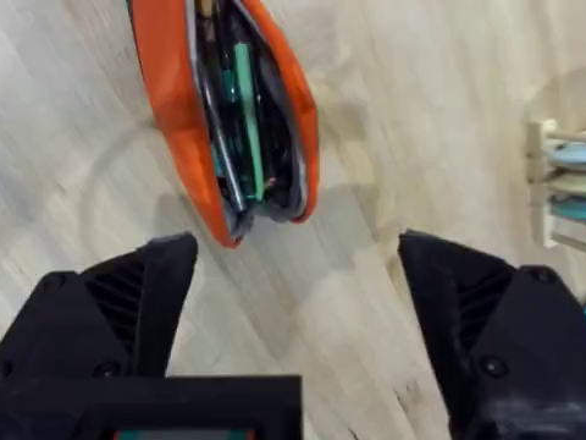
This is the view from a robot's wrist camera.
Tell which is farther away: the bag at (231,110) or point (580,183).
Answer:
Point (580,183).
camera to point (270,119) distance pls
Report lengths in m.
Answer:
Approx. 0.331 metres.
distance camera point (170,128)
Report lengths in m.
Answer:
Approx. 0.295 metres.
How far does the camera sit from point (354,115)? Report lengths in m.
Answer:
Approx. 0.381 metres.
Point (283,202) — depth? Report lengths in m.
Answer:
Approx. 0.340 metres.
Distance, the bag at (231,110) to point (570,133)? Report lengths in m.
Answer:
Approx. 0.291 metres.
